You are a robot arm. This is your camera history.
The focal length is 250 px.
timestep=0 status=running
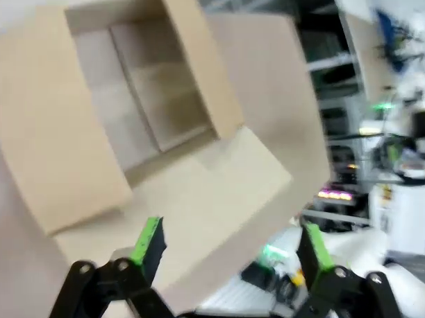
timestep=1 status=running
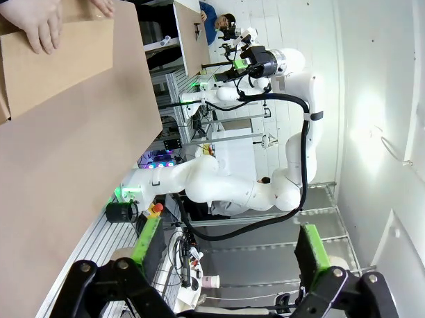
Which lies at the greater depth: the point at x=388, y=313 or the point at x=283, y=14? It's the point at x=283, y=14.
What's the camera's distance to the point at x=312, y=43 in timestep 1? Roughly 262.1 centimetres.
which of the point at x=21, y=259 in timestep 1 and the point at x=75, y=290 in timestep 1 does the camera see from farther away Farther: the point at x=21, y=259 in timestep 1
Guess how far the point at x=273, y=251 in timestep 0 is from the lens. Close to 63.0 centimetres.
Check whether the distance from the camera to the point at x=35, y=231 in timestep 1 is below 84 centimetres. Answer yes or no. yes
